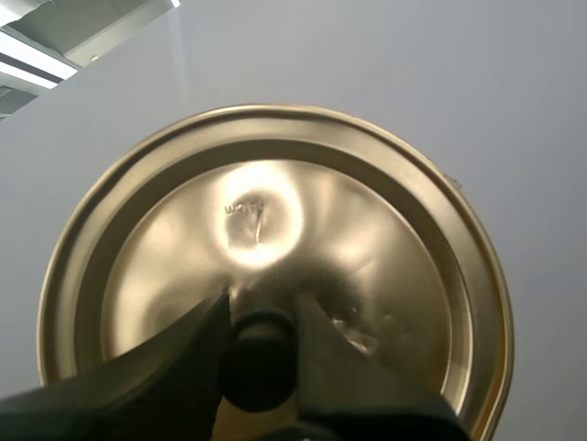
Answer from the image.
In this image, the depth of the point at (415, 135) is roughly 36.9 cm.
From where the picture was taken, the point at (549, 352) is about 37.6 cm away.
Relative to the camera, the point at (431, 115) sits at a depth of 37.0 cm.
